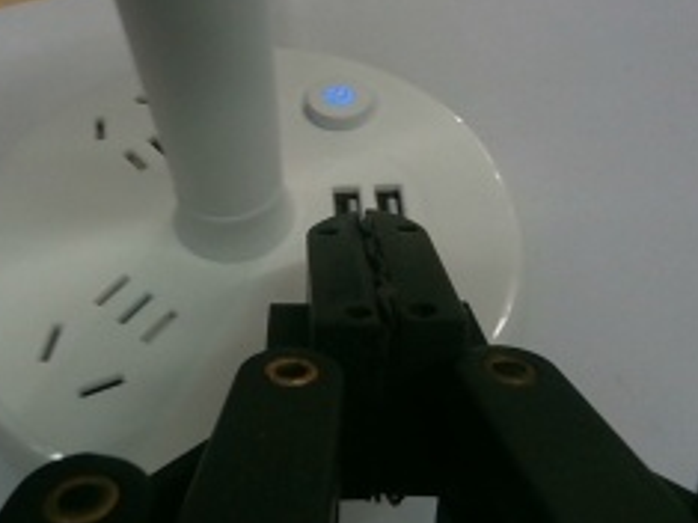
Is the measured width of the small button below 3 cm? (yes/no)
Yes.
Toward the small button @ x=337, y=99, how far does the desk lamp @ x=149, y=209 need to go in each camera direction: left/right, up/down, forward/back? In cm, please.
Right 4.0 cm, then up 2.6 cm, then forward 1.5 cm.
